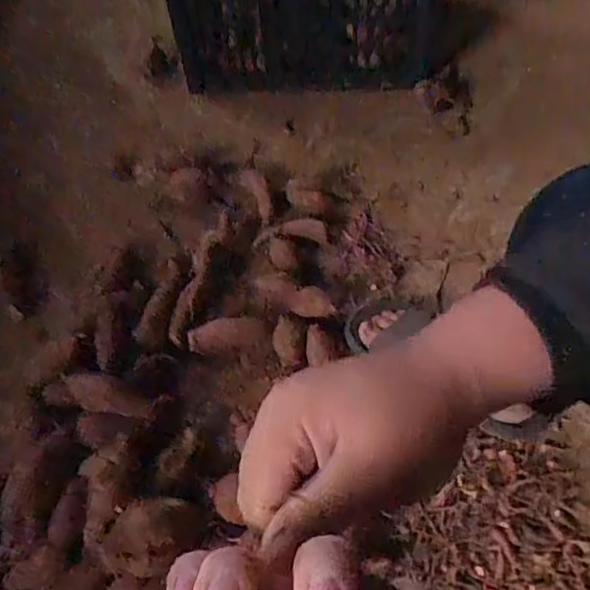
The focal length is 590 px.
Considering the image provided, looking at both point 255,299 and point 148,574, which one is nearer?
point 148,574

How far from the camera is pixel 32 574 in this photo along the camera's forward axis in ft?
2.465

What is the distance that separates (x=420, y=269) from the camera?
3.316 feet

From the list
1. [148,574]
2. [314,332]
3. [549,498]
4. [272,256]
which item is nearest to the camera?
[148,574]

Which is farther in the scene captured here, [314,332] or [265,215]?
[265,215]

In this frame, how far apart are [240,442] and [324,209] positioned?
443mm

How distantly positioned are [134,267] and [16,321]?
0.219 m

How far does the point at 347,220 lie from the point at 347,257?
7.6cm

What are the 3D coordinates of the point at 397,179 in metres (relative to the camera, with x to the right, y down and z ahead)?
(0.202, -0.229, 1.164)

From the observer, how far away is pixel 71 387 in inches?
32.94

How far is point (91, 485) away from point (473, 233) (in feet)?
2.410

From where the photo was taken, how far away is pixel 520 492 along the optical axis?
0.786m

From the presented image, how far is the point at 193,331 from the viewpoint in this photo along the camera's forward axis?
0.939m

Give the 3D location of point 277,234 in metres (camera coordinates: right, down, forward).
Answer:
(-0.030, -0.104, 1.022)

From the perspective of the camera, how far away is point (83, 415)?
2.670ft

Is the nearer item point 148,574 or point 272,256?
point 148,574

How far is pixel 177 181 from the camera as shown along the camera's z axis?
1111 millimetres

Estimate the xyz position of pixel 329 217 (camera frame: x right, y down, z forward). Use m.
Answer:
(0.062, -0.138, 1.053)

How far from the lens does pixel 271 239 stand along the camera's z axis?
3.335 ft

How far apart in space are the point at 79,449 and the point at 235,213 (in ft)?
1.669

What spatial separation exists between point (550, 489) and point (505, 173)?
59.0 centimetres

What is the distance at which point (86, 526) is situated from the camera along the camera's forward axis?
2.425ft

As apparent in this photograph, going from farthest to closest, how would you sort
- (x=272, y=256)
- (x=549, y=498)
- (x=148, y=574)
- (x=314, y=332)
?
1. (x=272, y=256)
2. (x=314, y=332)
3. (x=549, y=498)
4. (x=148, y=574)
